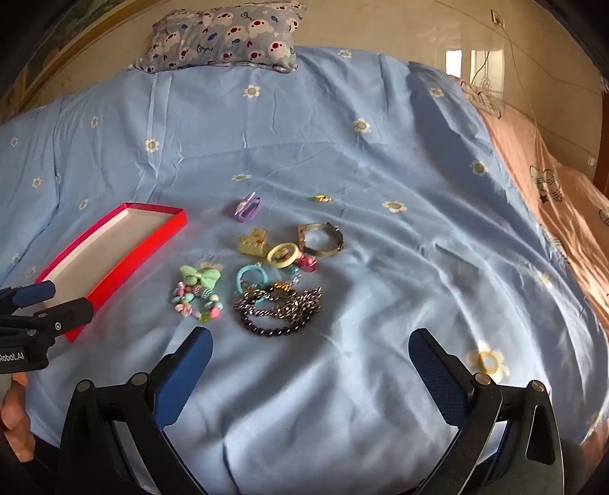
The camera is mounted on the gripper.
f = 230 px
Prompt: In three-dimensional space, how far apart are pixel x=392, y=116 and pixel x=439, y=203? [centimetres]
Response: Roughly 30.4 centimetres.

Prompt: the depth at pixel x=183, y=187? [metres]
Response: The camera is 0.445 metres from pixel x=183, y=187.

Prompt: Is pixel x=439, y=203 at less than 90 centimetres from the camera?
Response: Yes.

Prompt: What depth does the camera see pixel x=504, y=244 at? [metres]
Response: Its depth is about 0.336 metres.

